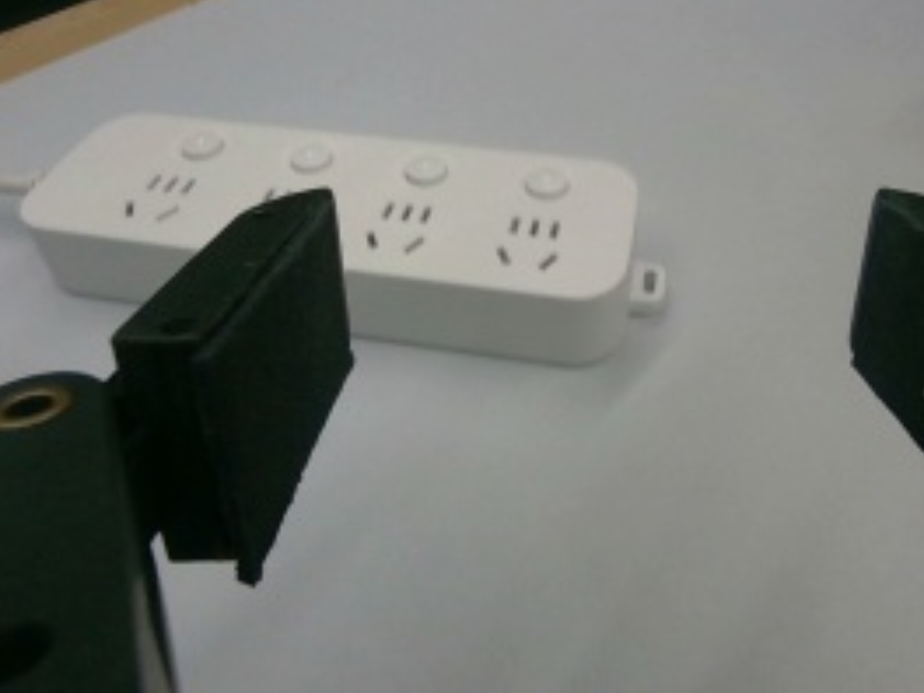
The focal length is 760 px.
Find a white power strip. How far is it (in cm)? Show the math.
Pixel: (484, 232)
Edges: (26, 203), (663, 270)
Size in pixels = sqrt((663 - 26)^2 + (270 - 203)^2) = 641 px
Real size ≈ 21.4 cm
Distance from the camera = focal length * real size / size in pixels = 760 * 21.4 / 641 = 25.4 cm
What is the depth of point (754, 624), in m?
0.19
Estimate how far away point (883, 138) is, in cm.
33.1
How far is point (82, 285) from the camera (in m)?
0.26
